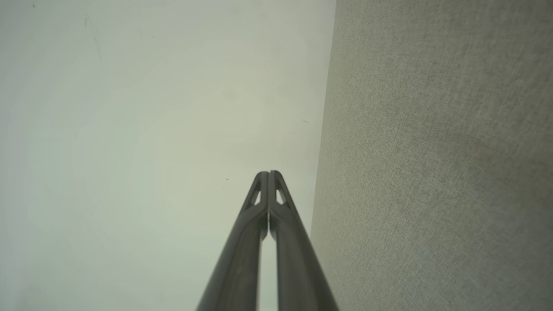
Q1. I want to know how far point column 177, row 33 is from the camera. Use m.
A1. 0.308 m.

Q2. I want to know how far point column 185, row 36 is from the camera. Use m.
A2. 0.308 m.

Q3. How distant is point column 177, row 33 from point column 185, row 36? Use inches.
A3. My estimate is 0.5 in.

